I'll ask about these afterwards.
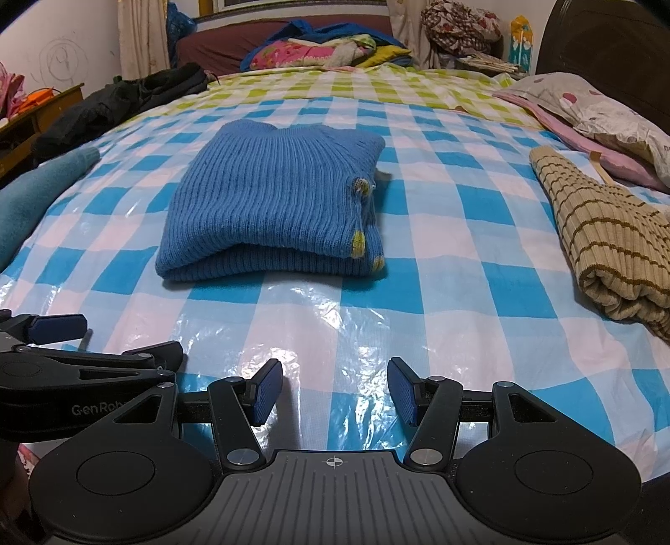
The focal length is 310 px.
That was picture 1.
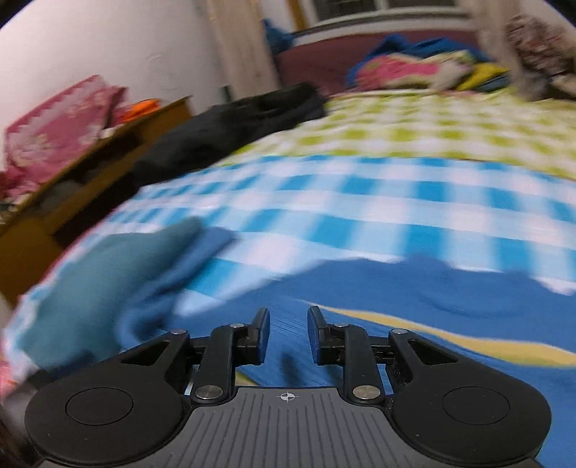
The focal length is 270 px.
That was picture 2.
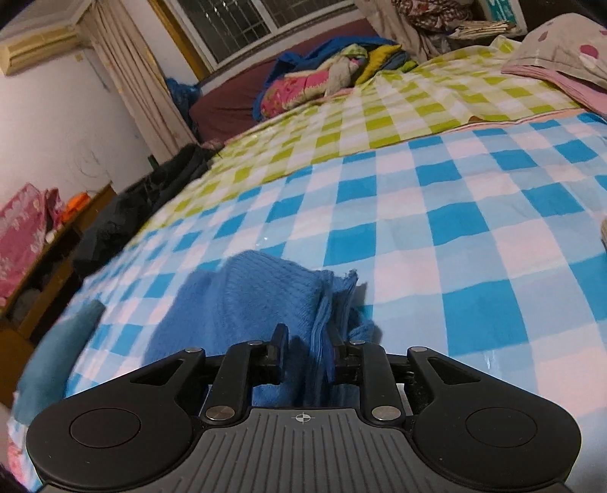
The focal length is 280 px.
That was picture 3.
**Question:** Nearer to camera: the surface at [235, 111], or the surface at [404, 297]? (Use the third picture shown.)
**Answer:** Of the surface at [235, 111] and the surface at [404, 297], the lower depth value goes to the surface at [404, 297].

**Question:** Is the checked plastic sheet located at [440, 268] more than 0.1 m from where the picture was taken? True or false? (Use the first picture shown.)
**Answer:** true

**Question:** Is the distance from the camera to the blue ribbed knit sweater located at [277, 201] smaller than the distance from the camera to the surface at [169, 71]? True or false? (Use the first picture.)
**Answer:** true

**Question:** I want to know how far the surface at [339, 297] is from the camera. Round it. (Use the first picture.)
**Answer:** In camera coordinates, the surface at [339, 297] has a depth of 0.21 m.

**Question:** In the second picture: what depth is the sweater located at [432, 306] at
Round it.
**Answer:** The sweater located at [432, 306] lies at roughly 0.19 m from the camera.

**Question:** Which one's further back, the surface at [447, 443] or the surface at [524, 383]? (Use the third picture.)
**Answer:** From the camera's viewpoint, the farther of the surface at [447, 443] and the surface at [524, 383] is the surface at [524, 383].

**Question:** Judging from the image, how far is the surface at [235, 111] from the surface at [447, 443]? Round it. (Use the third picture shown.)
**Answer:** The distance of the surface at [235, 111] from the surface at [447, 443] is about 2.13 m.

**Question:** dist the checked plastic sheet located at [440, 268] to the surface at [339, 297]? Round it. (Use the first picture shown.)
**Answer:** The checked plastic sheet located at [440, 268] and the surface at [339, 297] sit about 0.08 m from each other.

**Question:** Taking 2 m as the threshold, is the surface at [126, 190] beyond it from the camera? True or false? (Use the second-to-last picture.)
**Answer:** false

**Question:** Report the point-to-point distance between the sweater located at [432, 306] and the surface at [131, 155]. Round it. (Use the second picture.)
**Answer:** The vector from the sweater located at [432, 306] to the surface at [131, 155] has a length of 1.24 m.

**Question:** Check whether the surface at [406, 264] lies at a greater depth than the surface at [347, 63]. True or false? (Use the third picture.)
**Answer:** false

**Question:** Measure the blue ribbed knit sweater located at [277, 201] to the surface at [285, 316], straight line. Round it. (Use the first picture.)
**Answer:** The Euclidean distance from the blue ribbed knit sweater located at [277, 201] to the surface at [285, 316] measures 0.08 m.

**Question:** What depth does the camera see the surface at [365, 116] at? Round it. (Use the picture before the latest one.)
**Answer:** The surface at [365, 116] sits 0.65 m from the camera.

